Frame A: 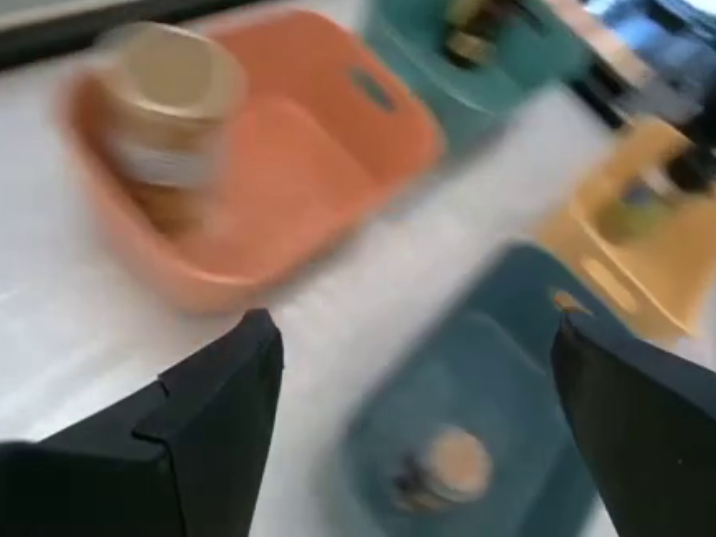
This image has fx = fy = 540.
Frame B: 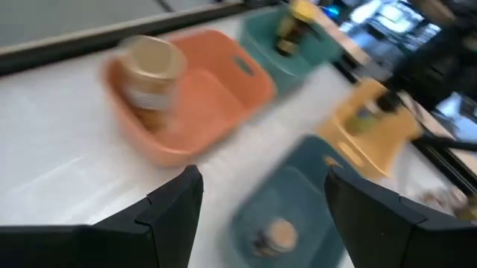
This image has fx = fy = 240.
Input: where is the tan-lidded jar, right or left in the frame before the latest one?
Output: left
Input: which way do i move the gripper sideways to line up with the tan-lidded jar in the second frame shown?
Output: left
